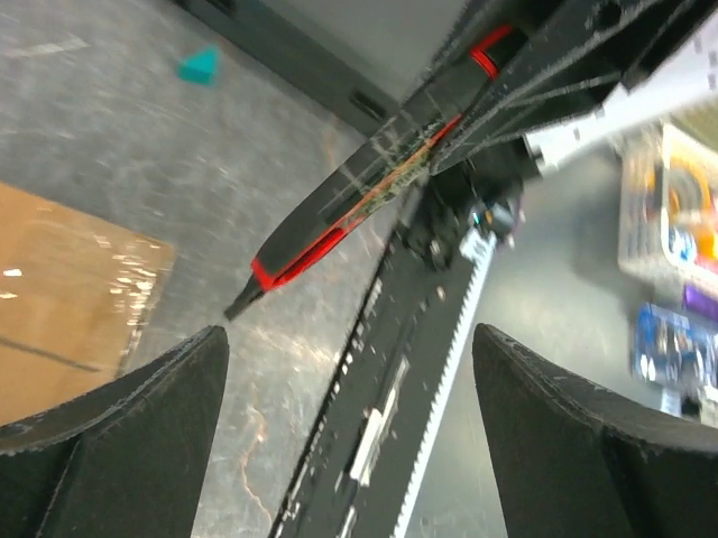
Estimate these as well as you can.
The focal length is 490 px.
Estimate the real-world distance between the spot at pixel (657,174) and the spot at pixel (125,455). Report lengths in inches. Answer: 30.9
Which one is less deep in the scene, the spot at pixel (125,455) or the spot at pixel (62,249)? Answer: spot at pixel (125,455)
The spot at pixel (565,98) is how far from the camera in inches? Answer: 7.9
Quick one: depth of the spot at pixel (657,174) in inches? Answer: 27.2
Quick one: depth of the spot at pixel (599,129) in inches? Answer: 17.6
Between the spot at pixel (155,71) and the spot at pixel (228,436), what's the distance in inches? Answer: 14.7
